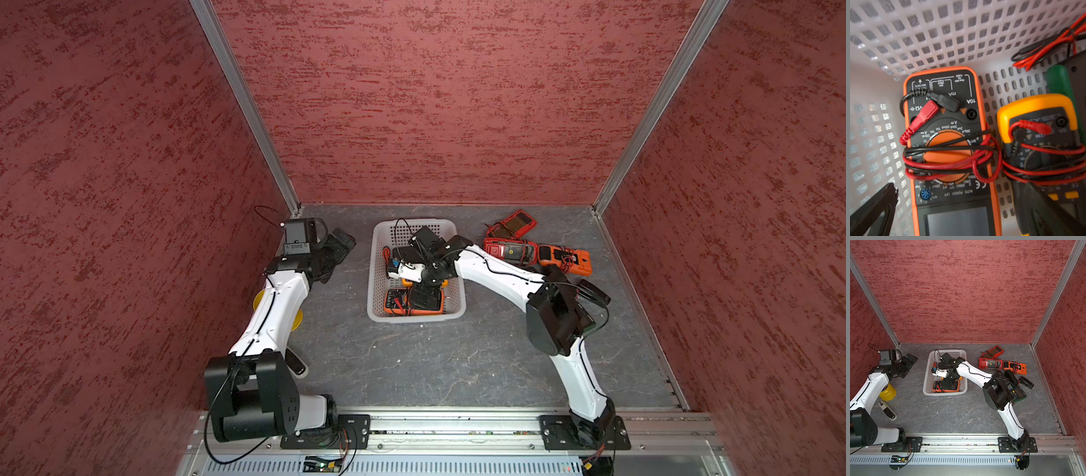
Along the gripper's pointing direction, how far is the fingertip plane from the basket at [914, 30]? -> I'd say 5.0 cm.
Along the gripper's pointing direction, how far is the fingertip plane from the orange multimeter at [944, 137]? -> I'd say 3.4 cm.
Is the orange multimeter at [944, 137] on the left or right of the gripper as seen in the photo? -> Hmm, left.
